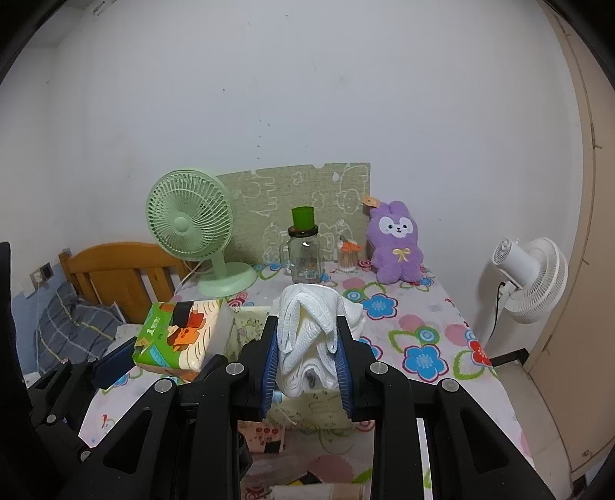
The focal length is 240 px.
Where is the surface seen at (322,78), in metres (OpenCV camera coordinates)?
(0.044, -0.491, 0.486)

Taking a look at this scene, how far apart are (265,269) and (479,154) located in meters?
0.761

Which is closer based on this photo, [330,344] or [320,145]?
[330,344]

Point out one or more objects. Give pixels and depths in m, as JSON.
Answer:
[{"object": "bench", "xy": [415, 339], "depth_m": 0.380}, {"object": "white cloth", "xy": [308, 339], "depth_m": 0.110}]

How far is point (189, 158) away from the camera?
0.598m

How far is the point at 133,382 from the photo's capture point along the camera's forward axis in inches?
12.26

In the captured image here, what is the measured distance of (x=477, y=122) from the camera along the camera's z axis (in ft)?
1.588

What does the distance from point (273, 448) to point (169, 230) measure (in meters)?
0.455

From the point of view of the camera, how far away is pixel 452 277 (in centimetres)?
70.8

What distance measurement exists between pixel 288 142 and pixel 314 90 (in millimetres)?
166

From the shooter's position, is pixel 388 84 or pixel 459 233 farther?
pixel 459 233

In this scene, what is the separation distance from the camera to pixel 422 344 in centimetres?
36.5

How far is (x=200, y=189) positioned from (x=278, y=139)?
0.896 ft

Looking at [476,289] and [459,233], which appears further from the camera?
[476,289]

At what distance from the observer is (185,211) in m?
0.432

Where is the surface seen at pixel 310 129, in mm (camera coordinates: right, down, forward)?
(12, -354, 556)

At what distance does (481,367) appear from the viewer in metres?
0.285

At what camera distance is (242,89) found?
19.94 inches
